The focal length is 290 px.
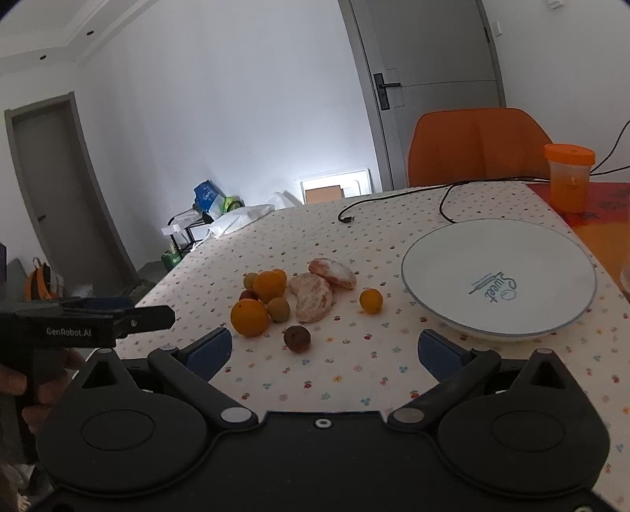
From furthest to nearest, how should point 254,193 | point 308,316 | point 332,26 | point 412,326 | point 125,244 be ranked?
1. point 125,244
2. point 254,193
3. point 332,26
4. point 308,316
5. point 412,326

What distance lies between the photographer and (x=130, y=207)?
231.0 cm

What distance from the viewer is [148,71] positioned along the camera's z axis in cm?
163.7

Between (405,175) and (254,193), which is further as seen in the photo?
(254,193)

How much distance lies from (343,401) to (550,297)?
0.217 meters

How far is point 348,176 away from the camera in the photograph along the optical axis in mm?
1811

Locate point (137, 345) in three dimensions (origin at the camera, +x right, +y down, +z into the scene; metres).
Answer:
(-0.253, 0.116, 0.329)

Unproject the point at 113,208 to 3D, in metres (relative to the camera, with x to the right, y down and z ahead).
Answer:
(-2.084, -0.508, 2.331)

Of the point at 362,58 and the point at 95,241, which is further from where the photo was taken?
the point at 95,241

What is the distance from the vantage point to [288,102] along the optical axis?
5.431ft

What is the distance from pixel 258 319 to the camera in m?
0.295

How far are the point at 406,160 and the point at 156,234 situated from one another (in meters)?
2.205

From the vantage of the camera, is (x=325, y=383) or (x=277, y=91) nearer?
(x=325, y=383)

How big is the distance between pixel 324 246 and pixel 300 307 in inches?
6.63

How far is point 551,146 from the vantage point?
366mm

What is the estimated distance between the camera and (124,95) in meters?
1.761

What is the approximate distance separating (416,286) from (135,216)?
2832mm

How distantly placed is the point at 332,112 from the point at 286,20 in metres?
0.709

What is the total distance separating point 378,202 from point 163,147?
209.3 centimetres

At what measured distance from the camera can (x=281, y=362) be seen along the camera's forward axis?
261mm

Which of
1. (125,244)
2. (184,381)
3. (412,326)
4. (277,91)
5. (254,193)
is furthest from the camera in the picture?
(125,244)

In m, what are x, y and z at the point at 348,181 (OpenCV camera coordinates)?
(0.158, -0.503, 1.825)

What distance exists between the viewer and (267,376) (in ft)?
0.813
